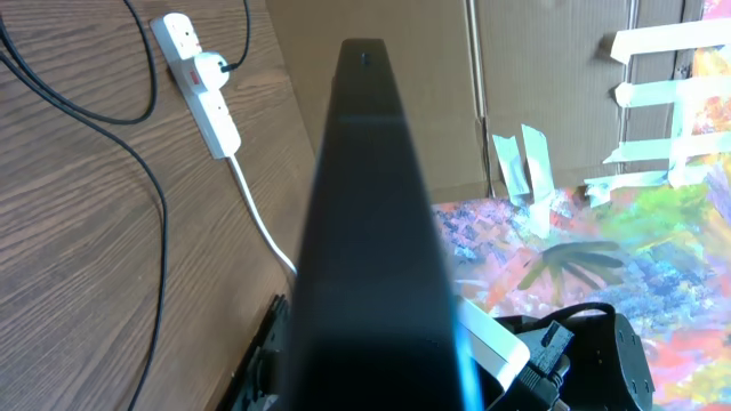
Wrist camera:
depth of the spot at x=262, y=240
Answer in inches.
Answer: It's about 27.1 in away.
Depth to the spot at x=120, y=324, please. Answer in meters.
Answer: Roughly 0.393 m.
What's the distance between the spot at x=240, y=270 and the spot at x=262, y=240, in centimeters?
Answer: I get 9.0 cm.
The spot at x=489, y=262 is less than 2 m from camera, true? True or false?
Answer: True
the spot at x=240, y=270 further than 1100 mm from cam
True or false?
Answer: False
